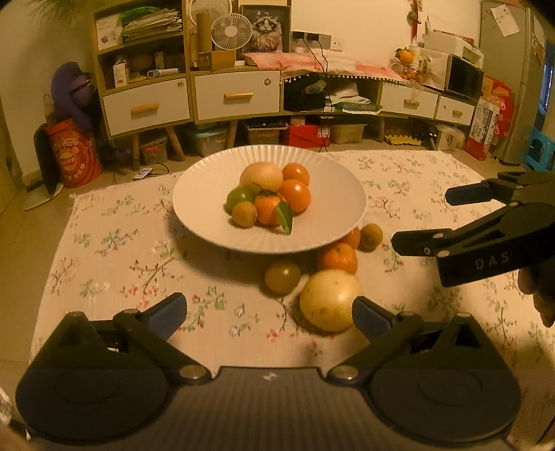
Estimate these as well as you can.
1. Work out how far point (283, 37) is from the camera's viewpoint. (in meters) Format: JSON
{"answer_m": 1.037}
2. Could you estimate how far the white fluted plate at pixel (205, 215) is from the camera, in meters? Format: JSON
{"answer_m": 0.260}
3. Distance of the red bag at pixel (74, 156) from the lens, in meters? Format: JSON
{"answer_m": 0.916}
4. Who's closer to the camera, the floral cloth at pixel (114, 250) or point (190, 340)? Format: JSON
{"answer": "point (190, 340)"}
5. What distance separates the green-brown fruit at pixel (283, 275) from the camera, in meters? Format: JSON
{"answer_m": 0.213}
6. Quick one: the small brown fruit at pixel (371, 237) or the large pale pear at pixel (330, 300), which is farther out from the camera? Format: JSON
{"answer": "small brown fruit"}
